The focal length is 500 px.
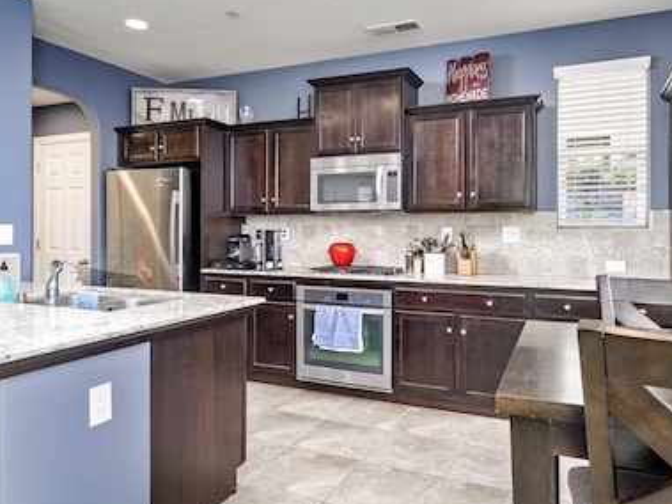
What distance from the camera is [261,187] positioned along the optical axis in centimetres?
458

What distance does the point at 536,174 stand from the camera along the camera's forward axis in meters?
3.83

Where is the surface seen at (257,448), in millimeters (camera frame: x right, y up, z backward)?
(-445, -1123, -2962)

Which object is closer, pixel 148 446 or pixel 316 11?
pixel 148 446

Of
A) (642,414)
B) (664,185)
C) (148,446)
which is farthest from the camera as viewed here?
(664,185)

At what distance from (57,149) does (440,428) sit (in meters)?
4.85

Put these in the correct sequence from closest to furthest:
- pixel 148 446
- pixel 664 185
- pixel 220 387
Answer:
pixel 148 446, pixel 220 387, pixel 664 185

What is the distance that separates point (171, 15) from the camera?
3.61 meters

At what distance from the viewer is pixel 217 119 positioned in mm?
4912

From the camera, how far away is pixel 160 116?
4.95 metres

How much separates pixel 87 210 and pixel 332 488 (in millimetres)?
3953

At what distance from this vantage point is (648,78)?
3493 mm

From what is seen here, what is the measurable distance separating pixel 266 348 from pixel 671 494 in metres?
3.48

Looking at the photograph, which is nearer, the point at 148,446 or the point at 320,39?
the point at 148,446

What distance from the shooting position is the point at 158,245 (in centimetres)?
446

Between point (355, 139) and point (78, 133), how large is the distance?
3.17 meters

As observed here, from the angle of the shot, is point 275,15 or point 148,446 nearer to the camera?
point 148,446

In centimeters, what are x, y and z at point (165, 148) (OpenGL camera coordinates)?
(-156, 96, -460)

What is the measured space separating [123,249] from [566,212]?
3822 millimetres

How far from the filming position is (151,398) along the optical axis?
1915 millimetres

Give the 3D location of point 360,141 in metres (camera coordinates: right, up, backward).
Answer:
(0.21, 0.92, -4.06)

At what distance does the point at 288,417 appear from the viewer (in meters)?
3.45

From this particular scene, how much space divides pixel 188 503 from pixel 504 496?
1.44 metres
